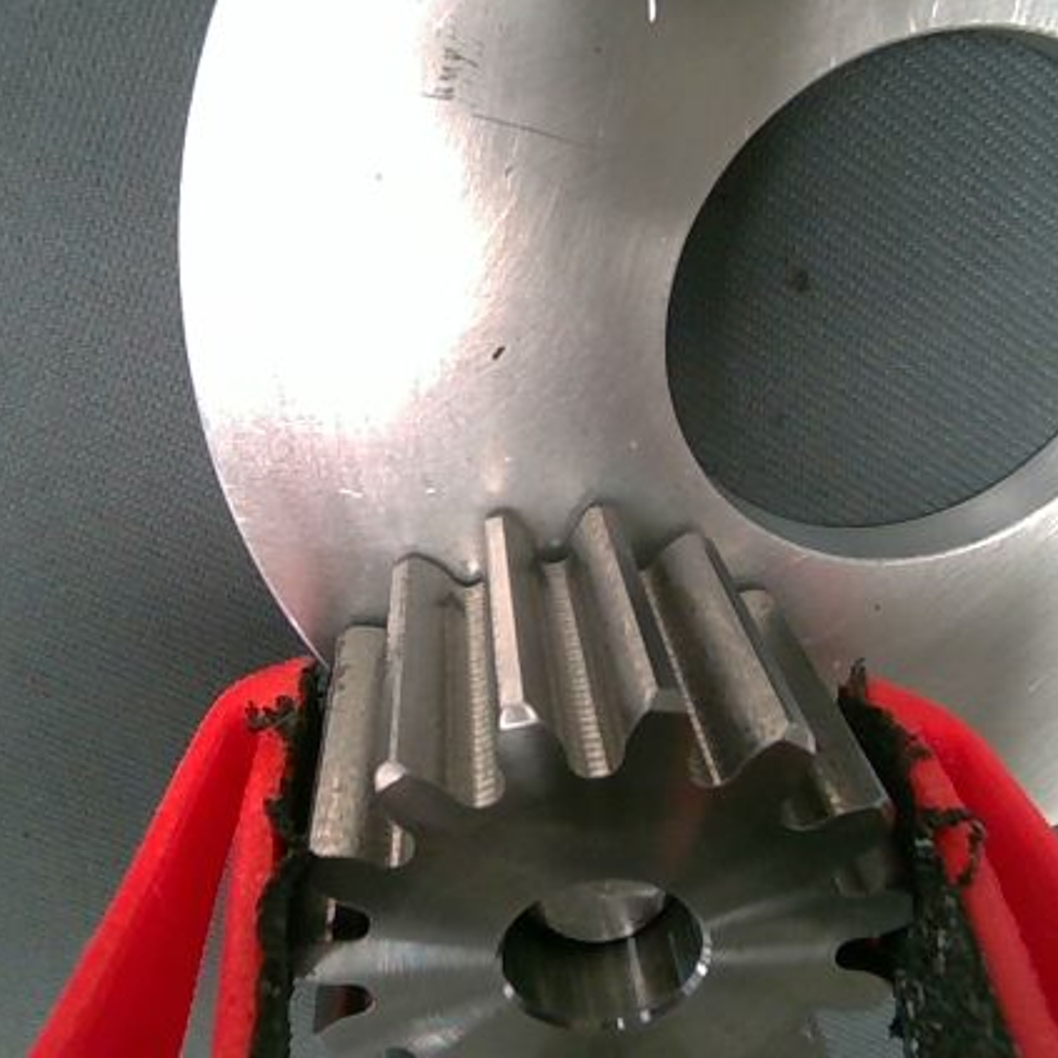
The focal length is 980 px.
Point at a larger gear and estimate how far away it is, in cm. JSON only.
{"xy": [601, 819], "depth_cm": 7.0}
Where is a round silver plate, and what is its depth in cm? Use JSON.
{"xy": [473, 101], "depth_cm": 8.0}
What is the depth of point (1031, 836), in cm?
7.0
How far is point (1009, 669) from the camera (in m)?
0.109
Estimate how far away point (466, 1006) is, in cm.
7.7
